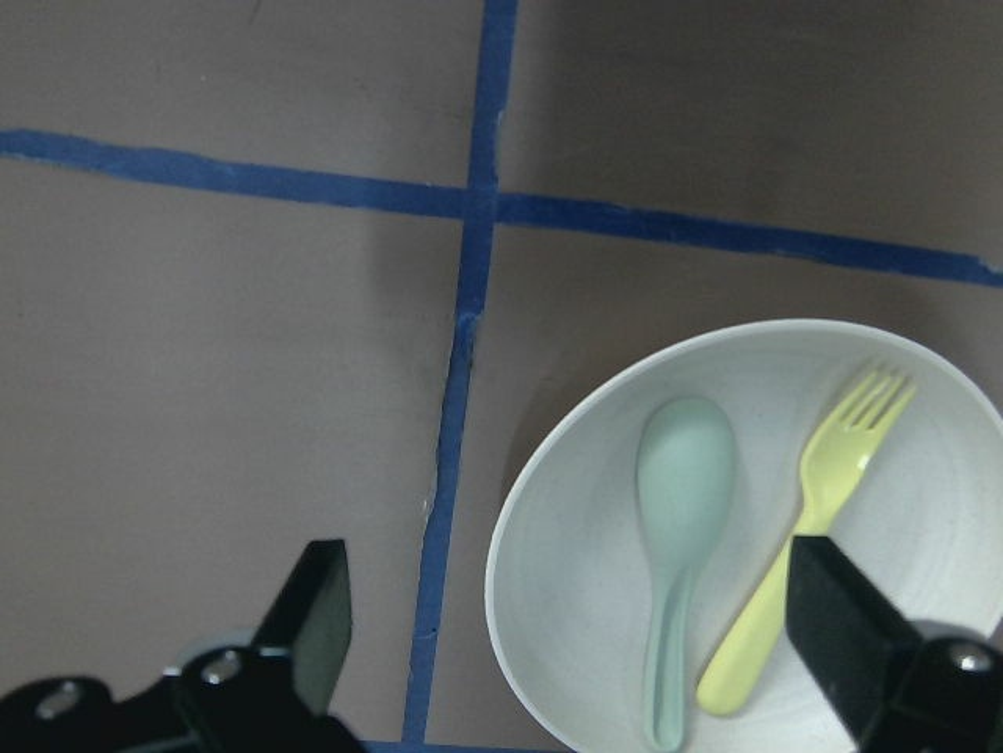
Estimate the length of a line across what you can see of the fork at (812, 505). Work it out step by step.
Actual size ≈ 15.5 cm
Edge pixels: (702, 708), (888, 368)
Size in pixels = √((888 − 702)² + (708 − 368)²) = 388 px
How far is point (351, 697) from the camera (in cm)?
30.5
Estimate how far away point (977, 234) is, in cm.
25.0
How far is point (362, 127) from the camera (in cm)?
22.3
